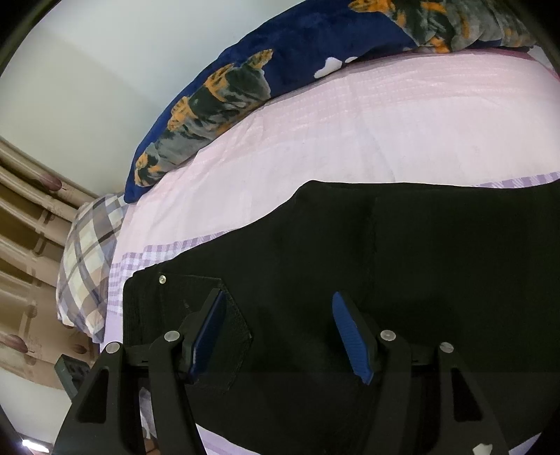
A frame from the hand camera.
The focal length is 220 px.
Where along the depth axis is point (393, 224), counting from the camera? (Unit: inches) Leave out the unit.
5.3

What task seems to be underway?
Probably folding or straightening clothing

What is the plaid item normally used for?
It looks like a pillow, which is normally used to rest the head on.

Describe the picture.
A gripper with blue-tipped fingers is over dark pants laid on a pale pink and checkered sheet, with a blue patterned fabric and a plaid pillow-like item nearby.

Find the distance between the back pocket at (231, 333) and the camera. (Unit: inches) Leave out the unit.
7.0

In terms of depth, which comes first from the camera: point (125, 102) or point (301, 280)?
point (301, 280)

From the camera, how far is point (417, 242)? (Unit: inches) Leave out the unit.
4.8

